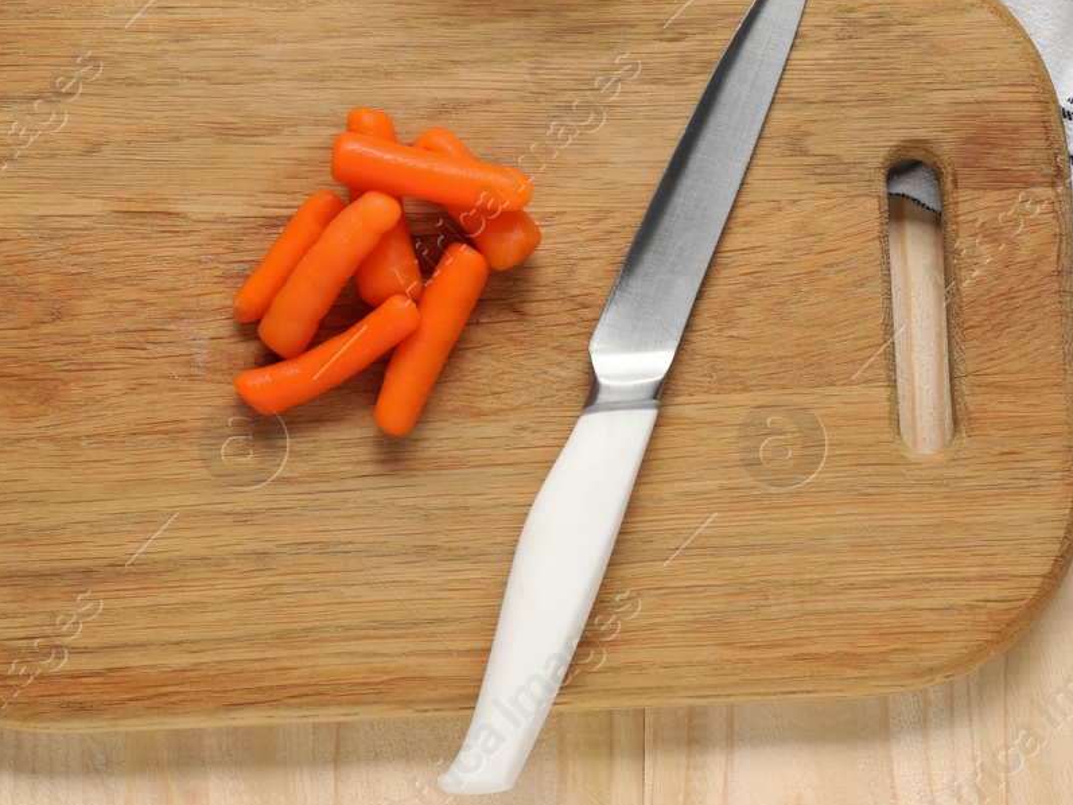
The distance from the camera to the baby carrot located at (426, 175) is 17.2 inches.
As the crow flies, the baby carrot located at (426, 175) to the knife located at (626, 393) is 3.0 inches.
